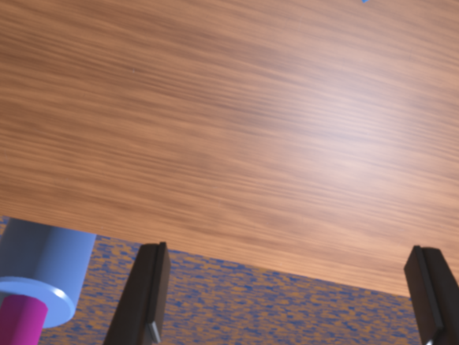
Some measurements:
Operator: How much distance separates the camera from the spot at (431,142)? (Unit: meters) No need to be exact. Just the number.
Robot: 0.33
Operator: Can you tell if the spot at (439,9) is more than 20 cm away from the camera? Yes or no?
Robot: yes
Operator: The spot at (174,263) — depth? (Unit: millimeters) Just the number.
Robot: 1776
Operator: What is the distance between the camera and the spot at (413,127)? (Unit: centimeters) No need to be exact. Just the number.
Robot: 32
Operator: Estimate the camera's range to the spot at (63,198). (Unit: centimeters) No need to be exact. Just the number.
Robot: 38
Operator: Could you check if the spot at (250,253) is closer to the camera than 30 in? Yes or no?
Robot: yes
